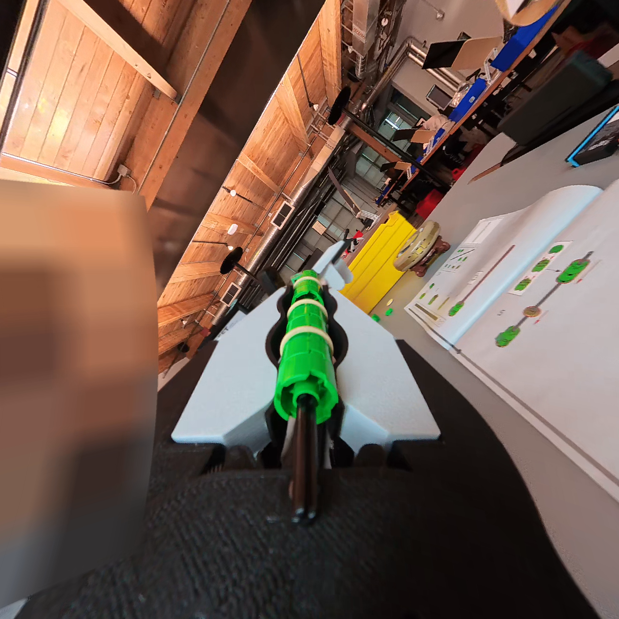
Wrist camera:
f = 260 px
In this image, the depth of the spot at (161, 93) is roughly two thousand seven hundred sixty-four millimetres.
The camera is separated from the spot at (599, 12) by one thousand four hundred fifty-nine millimetres.
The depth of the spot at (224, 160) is two thousand eight hundred sixty-five millimetres.
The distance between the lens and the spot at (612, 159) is two hundred twenty-seven millimetres.
